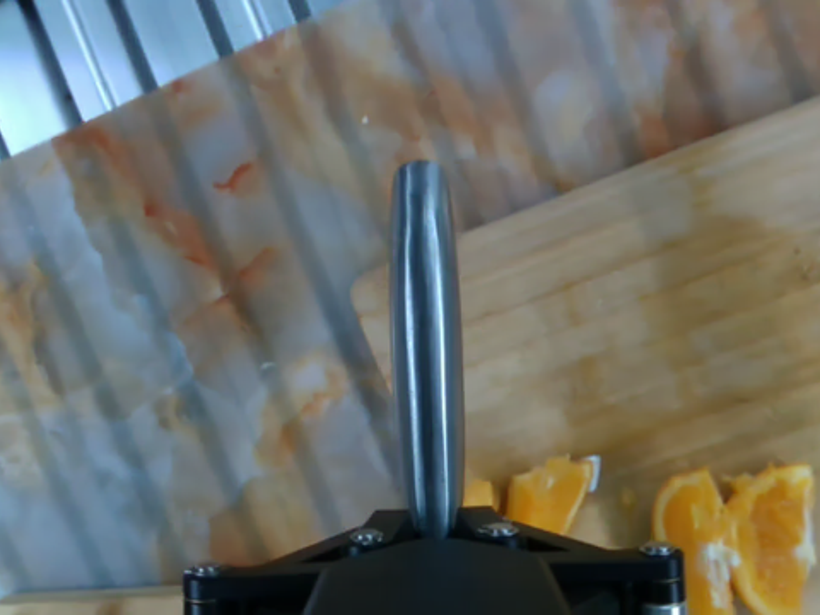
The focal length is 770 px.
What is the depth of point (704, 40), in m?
0.357
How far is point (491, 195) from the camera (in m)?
0.368
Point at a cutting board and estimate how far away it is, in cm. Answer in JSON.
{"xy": [720, 308], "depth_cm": 35.2}
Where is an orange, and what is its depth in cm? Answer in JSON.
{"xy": [769, 504], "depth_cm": 33.6}
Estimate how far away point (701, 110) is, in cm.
36.0
